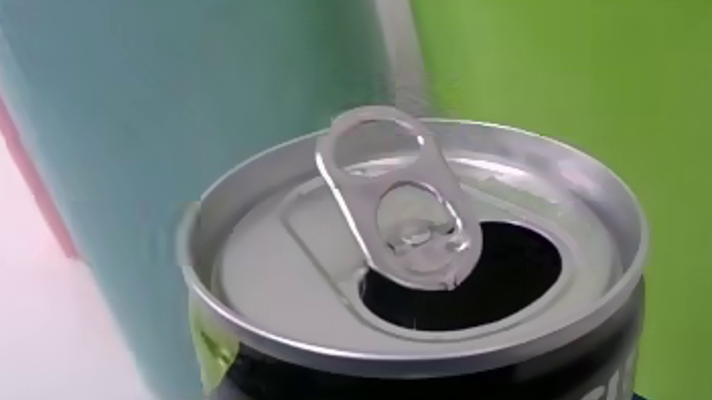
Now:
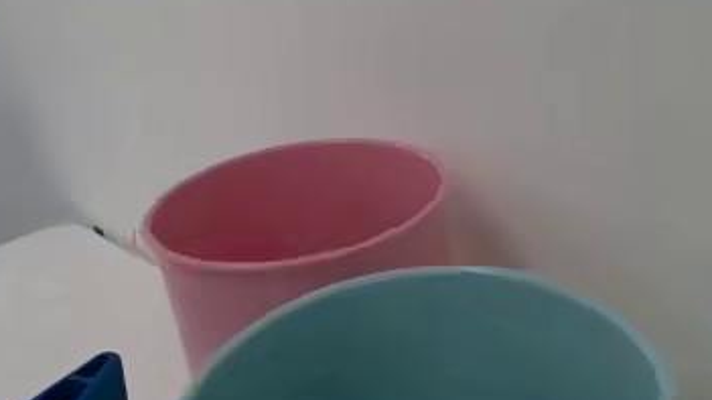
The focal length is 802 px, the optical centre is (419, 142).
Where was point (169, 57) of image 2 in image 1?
out of view
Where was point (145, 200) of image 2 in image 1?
out of view
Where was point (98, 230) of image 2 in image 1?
out of view
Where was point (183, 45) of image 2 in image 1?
out of view
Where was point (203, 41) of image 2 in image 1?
out of view
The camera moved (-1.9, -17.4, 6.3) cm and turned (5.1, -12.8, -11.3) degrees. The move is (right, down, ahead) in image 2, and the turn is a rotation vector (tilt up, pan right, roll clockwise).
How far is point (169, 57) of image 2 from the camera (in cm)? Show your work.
Match in image 1: out of view, so can't triangulate
Estimated depth ≈ 69.4 cm
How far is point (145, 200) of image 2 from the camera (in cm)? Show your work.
Match in image 1: out of view, so can't triangulate
Estimated depth ≈ 82.8 cm
